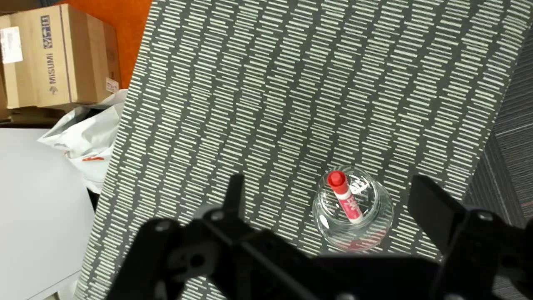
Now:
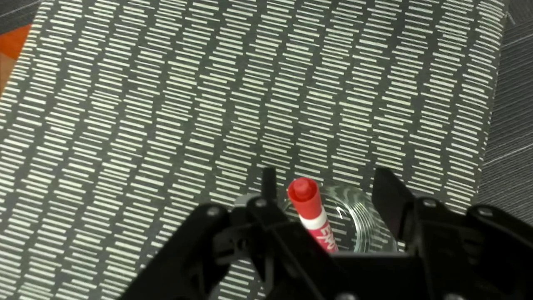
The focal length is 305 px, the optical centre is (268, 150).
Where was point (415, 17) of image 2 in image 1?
[445, 30]
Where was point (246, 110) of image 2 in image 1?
[300, 105]
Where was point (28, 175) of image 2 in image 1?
[153, 144]
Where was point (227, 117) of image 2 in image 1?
[287, 109]
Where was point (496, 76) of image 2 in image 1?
[508, 82]
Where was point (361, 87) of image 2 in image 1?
[391, 90]
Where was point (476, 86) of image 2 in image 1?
[487, 92]
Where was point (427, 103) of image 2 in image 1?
[443, 105]
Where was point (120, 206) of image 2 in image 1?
[213, 168]
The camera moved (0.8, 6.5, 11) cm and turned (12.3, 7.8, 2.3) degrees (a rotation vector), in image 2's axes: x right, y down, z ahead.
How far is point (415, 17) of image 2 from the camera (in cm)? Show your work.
In image 1: (445, 30)
Lens distortion: small
With the camera's turn undone = (445, 30) rotated by (-12.3, -7.8, -2.3) degrees = (382, 100)
Shift in y = 100 − 17 = 83 px
Pixels from centre = 100 − 150 = -50 px
Depth = (focal length × move down − pixels from centre × move ahead) ÷ shift = (305 × 6.5 − (-50) × 11) ÷ 83 = (1982.5 − (-550)) ÷ 83 = 2532.5 ÷ 83 = 30.5 cm
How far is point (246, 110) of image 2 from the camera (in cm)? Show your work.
In image 1: (300, 105)
Lens distortion: small
With the camera's turn undone = (300, 105) rotated by (-12.3, -7.8, -2.3) degrees = (258, 171)
Shift in y = 171 − 110 = 61 px
Pixels from centre = 171 − 150 = 21 px
Depth = (focal length × move down − pixels from centre × move ahead) ÷ shift = (305 × 6.5 − 21 × 11) ÷ 61 = (1982.5 − 231) ÷ 61 = 1751.5 ÷ 61 = 28.7 cm
